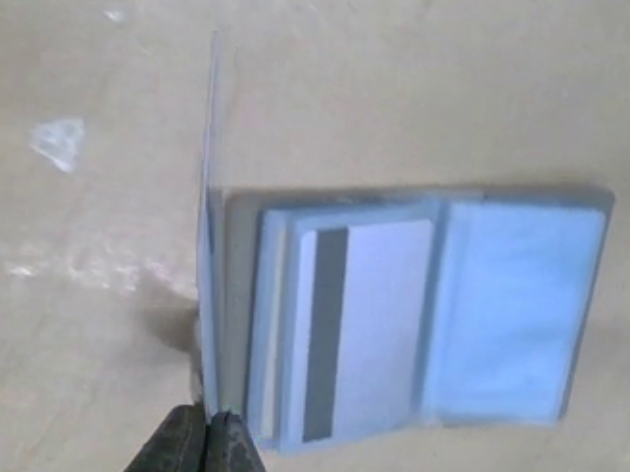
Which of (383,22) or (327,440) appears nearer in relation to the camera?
(383,22)

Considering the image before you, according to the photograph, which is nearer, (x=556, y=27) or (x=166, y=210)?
(x=166, y=210)

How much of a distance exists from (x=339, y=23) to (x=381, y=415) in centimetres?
15.1

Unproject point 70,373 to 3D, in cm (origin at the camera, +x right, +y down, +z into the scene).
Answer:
(-8.6, 4.8, 28.1)

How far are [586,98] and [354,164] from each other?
0.101m

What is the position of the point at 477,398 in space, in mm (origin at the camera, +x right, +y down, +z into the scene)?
(66, 67, 341)

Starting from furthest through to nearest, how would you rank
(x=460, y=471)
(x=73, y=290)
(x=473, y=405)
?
(x=460, y=471), (x=473, y=405), (x=73, y=290)

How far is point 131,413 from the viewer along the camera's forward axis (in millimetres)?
296

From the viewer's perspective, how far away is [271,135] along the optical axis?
0.933 ft

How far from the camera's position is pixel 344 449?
343 millimetres

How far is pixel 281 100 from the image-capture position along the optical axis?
0.282 meters

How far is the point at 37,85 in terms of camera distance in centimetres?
24.8

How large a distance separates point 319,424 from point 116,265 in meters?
0.101

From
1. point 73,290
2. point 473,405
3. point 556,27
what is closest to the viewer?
point 73,290

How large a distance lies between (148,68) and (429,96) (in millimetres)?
103

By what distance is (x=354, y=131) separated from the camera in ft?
0.974

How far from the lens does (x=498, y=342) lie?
0.333 metres

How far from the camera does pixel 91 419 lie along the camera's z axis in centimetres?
29.0

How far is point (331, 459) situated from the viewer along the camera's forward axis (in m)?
0.341

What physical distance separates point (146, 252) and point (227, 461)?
0.176 meters

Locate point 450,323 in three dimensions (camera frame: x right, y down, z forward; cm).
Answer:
(5.3, 3.5, 32.9)

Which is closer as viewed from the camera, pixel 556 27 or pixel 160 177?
pixel 160 177

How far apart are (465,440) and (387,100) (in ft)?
0.531
